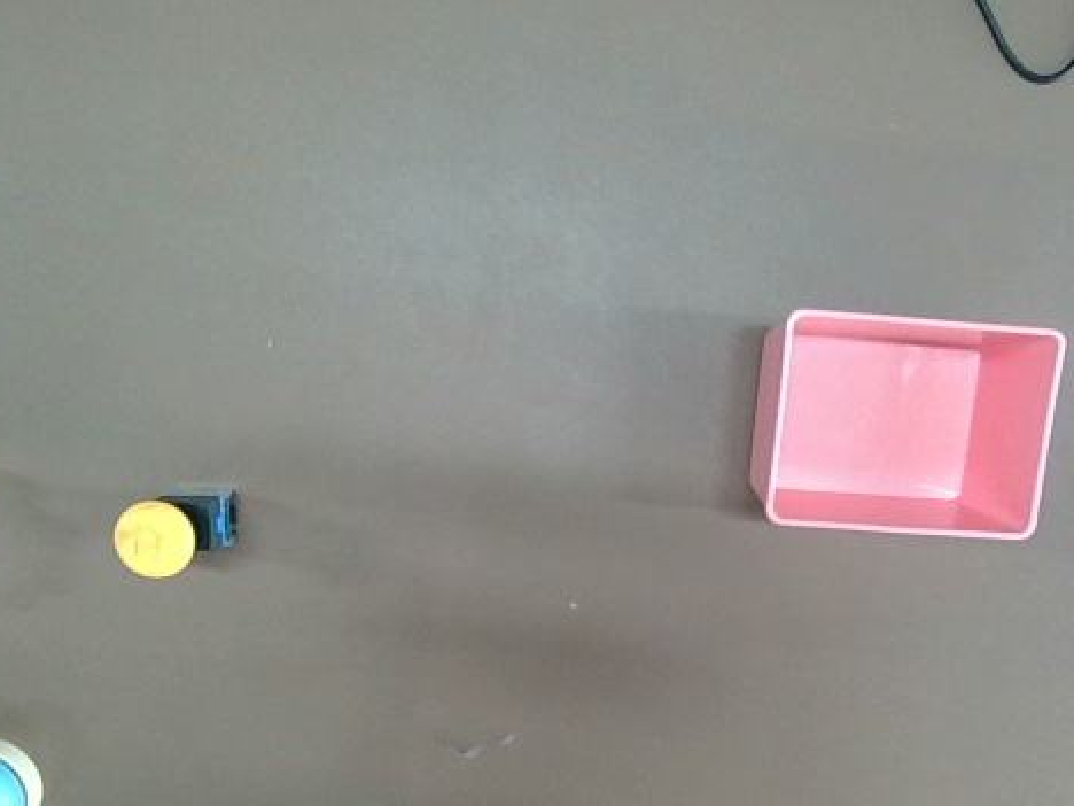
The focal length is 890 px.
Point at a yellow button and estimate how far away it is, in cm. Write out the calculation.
Position in the image: (154, 533)
Edge pixels: (115, 539), (193, 539)
Apparent span = 193 - 115 = 78 px
Real span ≈ 3.8 cm
Distance from the camera = focal length * real span / apparent span = 890 * 3.8 / 78 = 43.4 cm
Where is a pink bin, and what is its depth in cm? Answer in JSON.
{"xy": [905, 425], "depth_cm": 51.9}
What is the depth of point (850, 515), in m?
0.485
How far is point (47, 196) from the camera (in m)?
0.478
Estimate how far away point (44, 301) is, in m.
0.487
